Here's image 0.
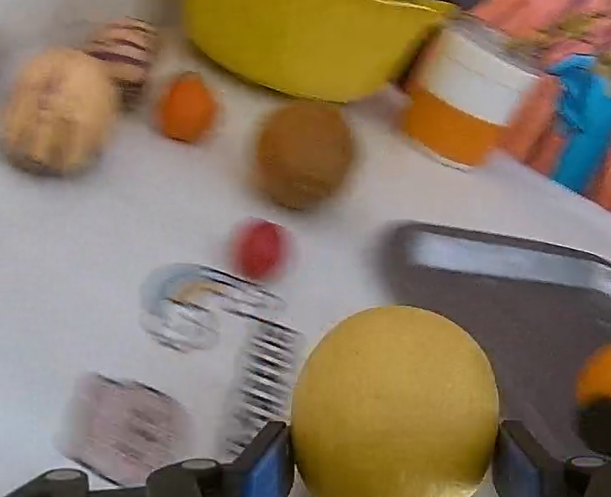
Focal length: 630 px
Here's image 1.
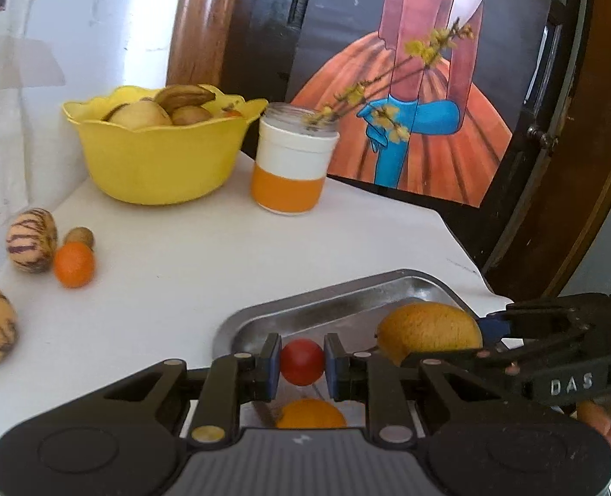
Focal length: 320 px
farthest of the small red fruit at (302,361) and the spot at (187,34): the spot at (187,34)
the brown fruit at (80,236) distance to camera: 205 mm
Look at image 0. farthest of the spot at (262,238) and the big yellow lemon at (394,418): the spot at (262,238)
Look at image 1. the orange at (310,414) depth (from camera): 135 mm
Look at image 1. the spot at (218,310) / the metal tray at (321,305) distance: 72 mm
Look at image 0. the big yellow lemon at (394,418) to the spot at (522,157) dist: 774 mm
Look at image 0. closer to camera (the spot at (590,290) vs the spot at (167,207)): the spot at (167,207)
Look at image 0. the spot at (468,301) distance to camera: 300 mm
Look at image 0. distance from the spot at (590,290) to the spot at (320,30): 238 mm
